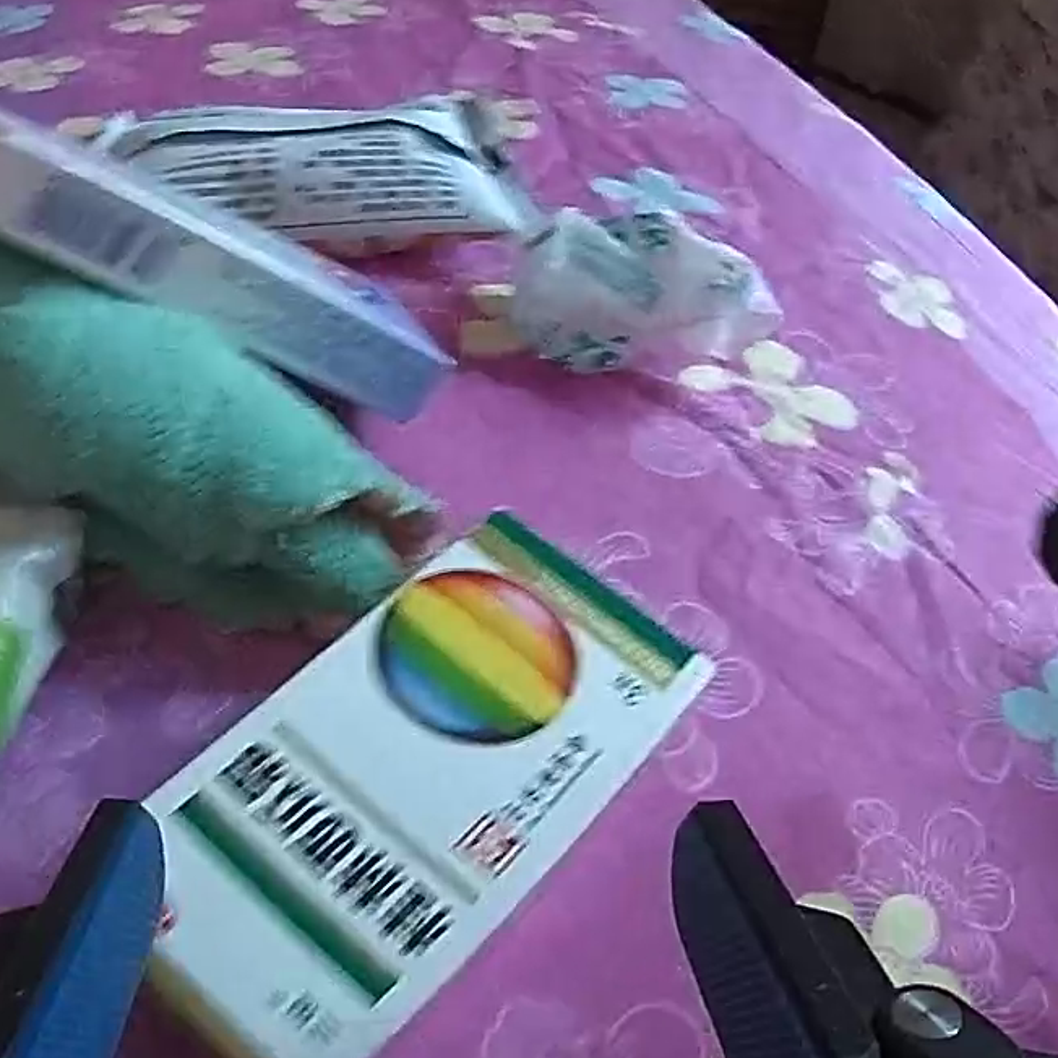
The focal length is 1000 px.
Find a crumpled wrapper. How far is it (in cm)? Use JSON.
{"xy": [632, 270], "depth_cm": 23.7}
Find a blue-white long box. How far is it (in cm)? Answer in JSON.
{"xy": [171, 260], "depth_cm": 17.4}
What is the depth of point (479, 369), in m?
0.25
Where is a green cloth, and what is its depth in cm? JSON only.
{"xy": [122, 409], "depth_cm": 16.7}
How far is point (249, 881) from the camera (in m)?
0.14
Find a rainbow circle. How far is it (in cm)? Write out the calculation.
Position in the image: (477, 658)
Opposite edges: (388, 613), (565, 702)
Size in the image = sqrt((565 - 388)^2 + (702 - 613)^2) = 198 px
True size ≈ 3.3 cm
Distance from the camera = focal length * true size / size in the image = 1000 * 3.3 / 198 = 16.7 cm
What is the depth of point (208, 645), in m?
0.19
